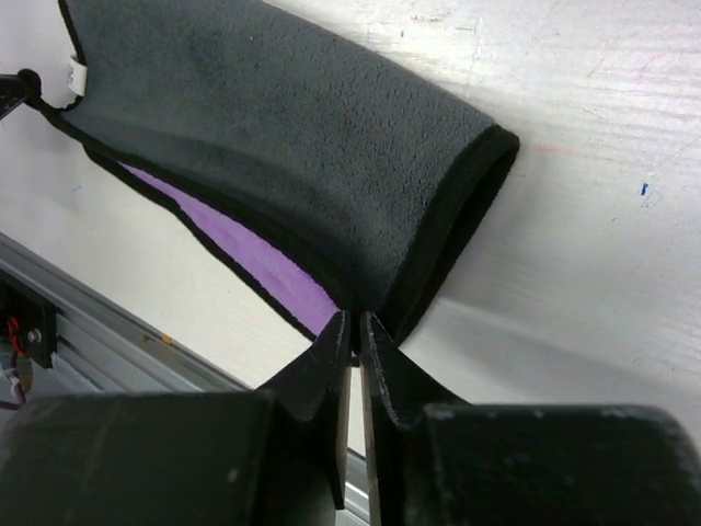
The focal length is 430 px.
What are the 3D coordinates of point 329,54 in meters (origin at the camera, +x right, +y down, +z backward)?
(-0.013, -0.094, -0.187)

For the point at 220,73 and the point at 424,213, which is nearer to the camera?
the point at 424,213

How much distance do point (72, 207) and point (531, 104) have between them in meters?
0.370

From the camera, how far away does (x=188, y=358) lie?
1.000 ft

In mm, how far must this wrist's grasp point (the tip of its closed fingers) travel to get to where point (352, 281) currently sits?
55

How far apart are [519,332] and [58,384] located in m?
0.462

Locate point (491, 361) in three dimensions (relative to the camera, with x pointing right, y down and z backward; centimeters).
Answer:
(5.6, 3.9, -18.3)

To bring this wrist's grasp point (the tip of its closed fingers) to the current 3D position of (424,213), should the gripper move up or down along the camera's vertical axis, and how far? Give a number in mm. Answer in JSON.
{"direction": "up", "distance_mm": 42}

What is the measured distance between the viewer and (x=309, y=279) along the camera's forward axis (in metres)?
0.211

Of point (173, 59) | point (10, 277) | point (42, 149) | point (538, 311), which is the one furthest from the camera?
point (10, 277)

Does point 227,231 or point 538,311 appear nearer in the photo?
point 538,311

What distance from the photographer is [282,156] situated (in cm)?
21.3

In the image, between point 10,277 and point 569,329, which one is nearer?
point 569,329

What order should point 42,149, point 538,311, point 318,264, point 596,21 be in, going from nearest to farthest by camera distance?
1. point 596,21
2. point 538,311
3. point 318,264
4. point 42,149

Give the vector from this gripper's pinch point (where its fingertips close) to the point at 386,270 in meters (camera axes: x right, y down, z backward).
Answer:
(0.013, -0.018, -0.045)

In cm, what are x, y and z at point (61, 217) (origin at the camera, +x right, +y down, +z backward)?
(-26.3, -4.6, -37.6)

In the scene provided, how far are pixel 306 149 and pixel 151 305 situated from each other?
193mm

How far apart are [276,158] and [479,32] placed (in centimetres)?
10.7

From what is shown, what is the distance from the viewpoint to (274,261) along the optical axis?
8.94 inches

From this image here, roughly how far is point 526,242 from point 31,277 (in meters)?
0.479

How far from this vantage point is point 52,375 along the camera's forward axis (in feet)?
1.442

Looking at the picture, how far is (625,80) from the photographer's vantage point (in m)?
0.141

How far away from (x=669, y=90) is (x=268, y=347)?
22.1cm

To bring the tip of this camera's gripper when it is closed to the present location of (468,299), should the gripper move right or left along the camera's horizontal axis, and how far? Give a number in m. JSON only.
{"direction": "right", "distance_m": 0.048}

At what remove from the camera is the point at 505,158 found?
0.163m

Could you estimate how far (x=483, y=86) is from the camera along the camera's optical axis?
0.545 feet

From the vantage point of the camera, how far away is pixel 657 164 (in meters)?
0.140
